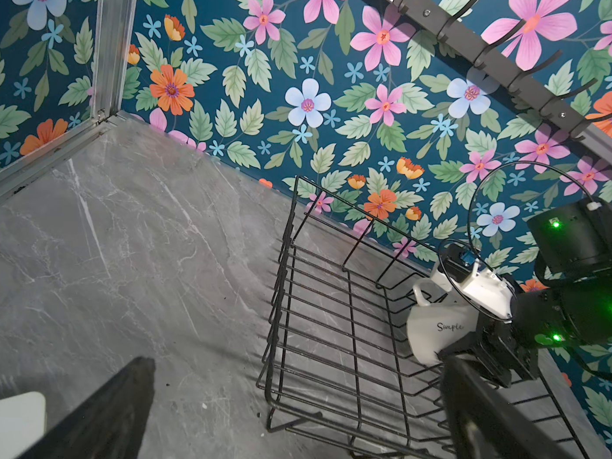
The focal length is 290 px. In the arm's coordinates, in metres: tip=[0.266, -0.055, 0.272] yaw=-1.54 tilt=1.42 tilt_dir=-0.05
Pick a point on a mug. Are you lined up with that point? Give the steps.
Mug: pixel (435, 331)
Going straight down, the gripper lands: below the picture
Gap right in the picture ≈ 0.298 m
Gap up in the picture ≈ 0.180 m
Picture right, in the arm's axes = (cos(yaw), sin(yaw)) = (cos(-1.54), sin(-1.54)) = (0.031, -1.000)
Picture up, in the arm's axes = (-sin(yaw), cos(yaw)) = (1.000, 0.031)
Move = gap right × picture right + gap up × picture up = 0.298 × (0.031, -1.000) + 0.180 × (1.000, 0.031) = (0.189, -0.292) m
Target = tip + move = (0.266, -0.055) + (0.189, -0.292) = (0.455, -0.347) m
Length of the move = √(0.189² + (-0.292)²) = 0.348 m
Lined up (within 0.02 m)? 0.348 ≥ 0.02, so no
